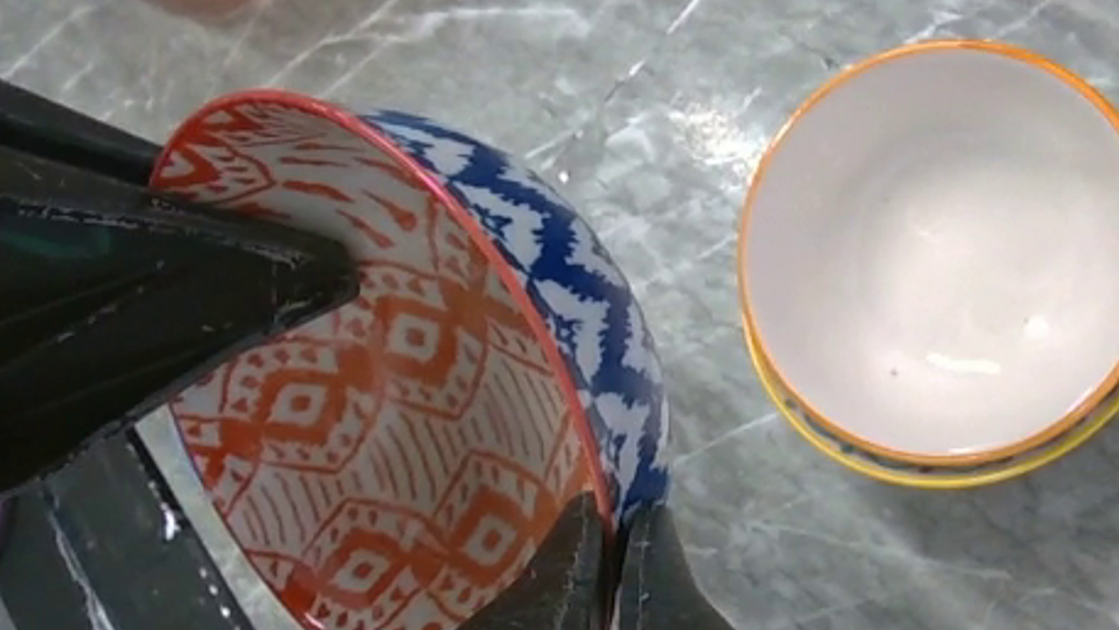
The white bowl at (953, 253) measures 110mm across.
Between the white bowl at (953, 253) and the red-patterned bowl at (392, 454), the object deeper in the scene is the white bowl.
